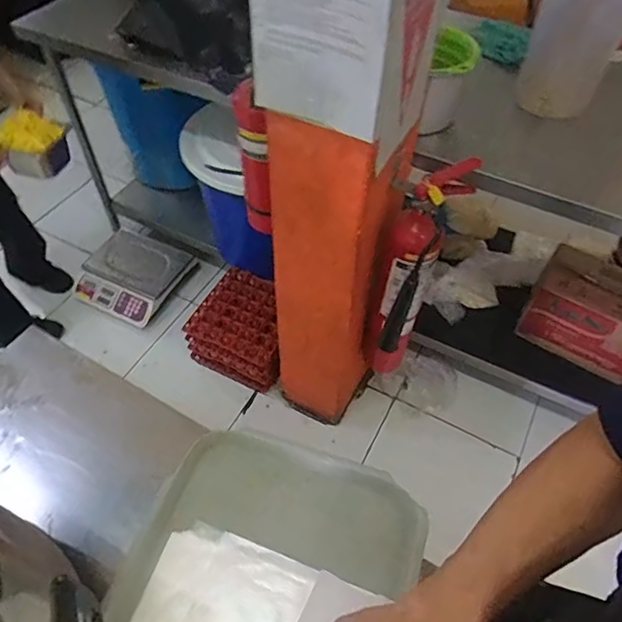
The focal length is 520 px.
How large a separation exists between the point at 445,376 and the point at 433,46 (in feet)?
3.082

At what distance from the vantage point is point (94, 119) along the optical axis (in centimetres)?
232.3

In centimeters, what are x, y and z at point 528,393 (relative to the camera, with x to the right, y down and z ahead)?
(66.1, 25.2, 157.3)

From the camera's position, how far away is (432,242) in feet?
3.437

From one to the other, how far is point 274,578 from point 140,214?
1718 mm

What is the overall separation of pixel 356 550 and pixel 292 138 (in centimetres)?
65.8

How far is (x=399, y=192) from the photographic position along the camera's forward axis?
3.307 feet

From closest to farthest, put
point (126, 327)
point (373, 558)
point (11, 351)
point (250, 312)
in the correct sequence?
point (373, 558) → point (11, 351) → point (250, 312) → point (126, 327)

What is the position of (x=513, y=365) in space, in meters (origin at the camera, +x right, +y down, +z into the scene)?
(0.662, 0.179, 1.692)

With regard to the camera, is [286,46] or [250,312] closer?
[286,46]

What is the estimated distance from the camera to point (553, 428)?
1.569 metres

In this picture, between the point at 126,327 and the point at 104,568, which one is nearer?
the point at 104,568

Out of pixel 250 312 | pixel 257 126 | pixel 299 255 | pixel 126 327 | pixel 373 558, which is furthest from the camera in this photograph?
pixel 126 327

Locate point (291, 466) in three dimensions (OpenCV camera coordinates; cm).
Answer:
(-2.4, 19.0, 63.1)

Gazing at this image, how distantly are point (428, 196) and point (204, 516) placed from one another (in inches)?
26.33

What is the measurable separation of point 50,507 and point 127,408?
0.466 feet

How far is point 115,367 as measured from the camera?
1818 mm

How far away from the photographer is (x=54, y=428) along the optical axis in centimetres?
67.4

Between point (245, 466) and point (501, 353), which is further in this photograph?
point (501, 353)

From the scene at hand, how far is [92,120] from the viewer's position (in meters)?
2.334

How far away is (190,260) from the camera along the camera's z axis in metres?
1.936

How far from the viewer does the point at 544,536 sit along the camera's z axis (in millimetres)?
395

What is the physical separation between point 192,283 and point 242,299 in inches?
13.64
